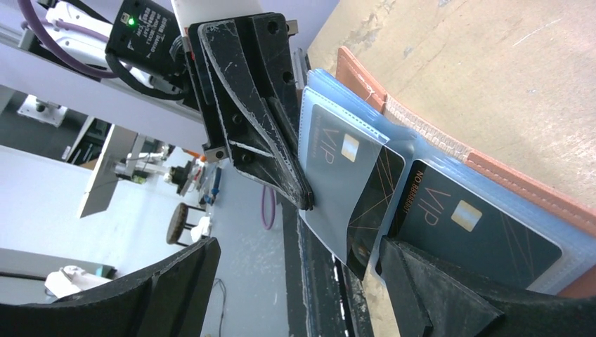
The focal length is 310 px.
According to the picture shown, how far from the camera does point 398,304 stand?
0.121 metres

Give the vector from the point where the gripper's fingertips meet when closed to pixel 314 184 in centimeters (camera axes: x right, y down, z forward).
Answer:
(0.8, -2.9, 2.1)

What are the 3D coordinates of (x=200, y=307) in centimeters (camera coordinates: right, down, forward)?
(-4.0, 5.3, 11.9)

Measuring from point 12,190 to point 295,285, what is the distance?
2.901 m

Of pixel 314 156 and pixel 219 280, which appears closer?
pixel 314 156

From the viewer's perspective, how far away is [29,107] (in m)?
1.101

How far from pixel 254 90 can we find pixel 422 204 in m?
0.120

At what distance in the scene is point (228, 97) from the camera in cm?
20.3

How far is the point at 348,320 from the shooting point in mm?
342

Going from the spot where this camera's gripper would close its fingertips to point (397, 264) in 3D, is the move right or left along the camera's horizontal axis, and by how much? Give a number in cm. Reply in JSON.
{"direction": "right", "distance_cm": 4.0}

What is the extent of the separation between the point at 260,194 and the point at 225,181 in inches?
12.24

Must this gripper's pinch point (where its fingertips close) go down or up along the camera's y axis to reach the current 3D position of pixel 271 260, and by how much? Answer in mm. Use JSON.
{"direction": "down", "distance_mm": 118}

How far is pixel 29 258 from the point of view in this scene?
2271mm

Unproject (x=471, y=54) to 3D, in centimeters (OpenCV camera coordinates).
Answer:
(17.6, -12.3, 31.5)

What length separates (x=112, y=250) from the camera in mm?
2510

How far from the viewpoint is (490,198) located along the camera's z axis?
0.097 metres

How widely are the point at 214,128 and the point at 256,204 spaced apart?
46.2 cm

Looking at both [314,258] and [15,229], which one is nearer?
[314,258]

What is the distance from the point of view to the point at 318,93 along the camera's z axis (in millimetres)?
143

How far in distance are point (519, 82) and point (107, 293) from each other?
31.9 cm

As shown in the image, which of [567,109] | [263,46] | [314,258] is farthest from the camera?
[314,258]

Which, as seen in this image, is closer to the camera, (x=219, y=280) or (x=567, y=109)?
(x=567, y=109)

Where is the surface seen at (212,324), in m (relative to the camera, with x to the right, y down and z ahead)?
(-0.197, 0.332, 0.658)

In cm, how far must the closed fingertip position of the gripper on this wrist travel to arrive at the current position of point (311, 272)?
29.6

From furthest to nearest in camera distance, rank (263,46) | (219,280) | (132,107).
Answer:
(132,107)
(219,280)
(263,46)

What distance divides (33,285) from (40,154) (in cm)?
195.3

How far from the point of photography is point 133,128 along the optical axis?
1083mm
